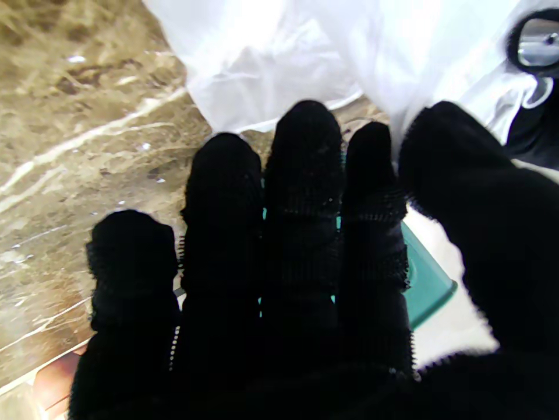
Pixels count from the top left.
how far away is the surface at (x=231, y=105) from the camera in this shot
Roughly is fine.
13 centimetres

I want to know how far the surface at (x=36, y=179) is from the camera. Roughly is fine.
12 centimetres

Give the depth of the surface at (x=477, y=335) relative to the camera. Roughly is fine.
56 centimetres

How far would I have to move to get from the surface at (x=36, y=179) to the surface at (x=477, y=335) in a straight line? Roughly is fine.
67 centimetres

